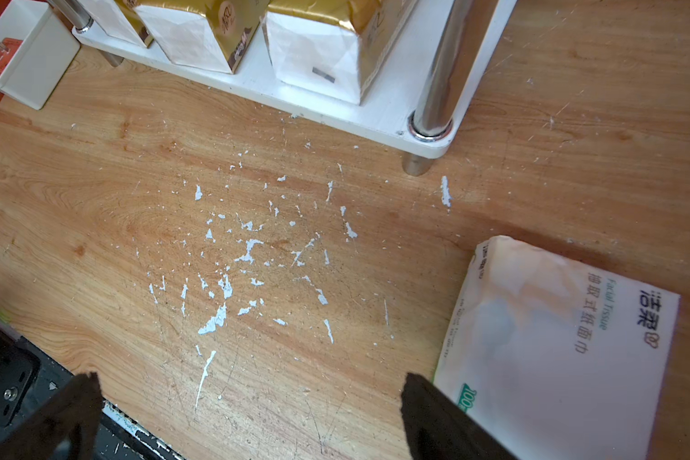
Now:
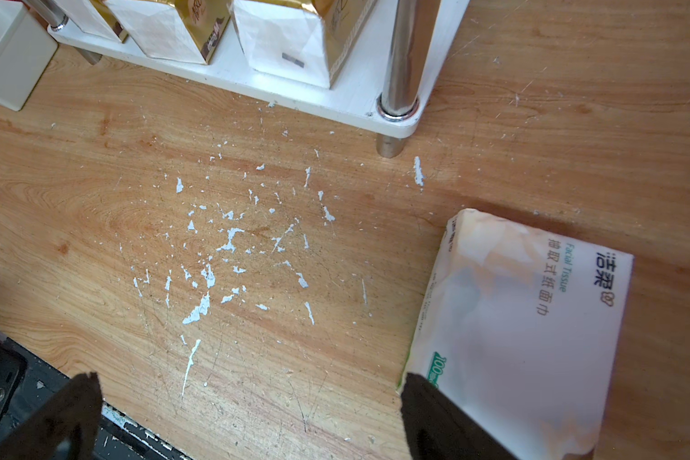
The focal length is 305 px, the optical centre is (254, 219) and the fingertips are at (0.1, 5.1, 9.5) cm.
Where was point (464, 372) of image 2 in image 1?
[495, 406]
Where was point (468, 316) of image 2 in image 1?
[500, 347]
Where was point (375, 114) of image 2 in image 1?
[405, 133]
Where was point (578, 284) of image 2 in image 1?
[619, 322]
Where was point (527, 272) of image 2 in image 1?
[565, 306]
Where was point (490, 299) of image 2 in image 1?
[525, 332]
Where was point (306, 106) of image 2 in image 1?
[333, 121]
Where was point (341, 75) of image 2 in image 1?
[371, 91]
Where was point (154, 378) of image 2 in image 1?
[167, 387]
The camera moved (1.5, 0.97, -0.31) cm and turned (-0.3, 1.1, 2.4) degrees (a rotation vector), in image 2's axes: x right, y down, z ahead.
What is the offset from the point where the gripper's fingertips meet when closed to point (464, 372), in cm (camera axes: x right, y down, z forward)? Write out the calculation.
In image 1: (495, 406)
Lens distortion: small
Corrected for the turn = (495, 406) rotated by (0.3, -1.1, -2.4) degrees = (492, 391)
Parallax in x = 492 − 464 = 28 px
Pixels from centre = 492 − 254 = 238 px
Depth = (focal length × move right − pixels from centre × move ahead) / parallax = (305 × 1.5 − 238 × (-0.31)) / 28 = (457.5 − (-73.78)) / 28 = 531.28 / 28 = 19.0 cm
Right of the camera ≈ 13.1 cm
Down from the camera ≈ 8.9 cm
From the fingertips = (right, down, depth) − fingertips = (13.1, 8.9, 19.0) − (0.1, 5.1, 9.5) = (13.0, 3.8, 9.5) cm
Between the fingers? no
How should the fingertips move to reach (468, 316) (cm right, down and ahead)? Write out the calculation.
In image 1: (500, 347)
Lens distortion: small
Corrected for the turn = (500, 347) rotated by (0.3, -1.1, -2.4) degrees = (495, 333)
Parallax in x = 495 − 468 = 27 px
Pixels from centre = 495 − 254 = 241 px
Depth = (focal length × move right − pixels from centre × move ahead) / parallax = (305 × 1.5 − 241 × (-0.31)) / 27 = (457.5 − (-74.71)) / 27 = 532.21 / 27 = 19.7 cm
Right of the camera ≈ 13.8 cm
Down from the camera ≈ 5.8 cm
From the fingertips = (right, down, depth) − fingertips = (13.8, 5.8, 19.7) − (0.1, 5.1, 9.5) = (13.7, 0.7, 10.2) cm
Between the fingers? no
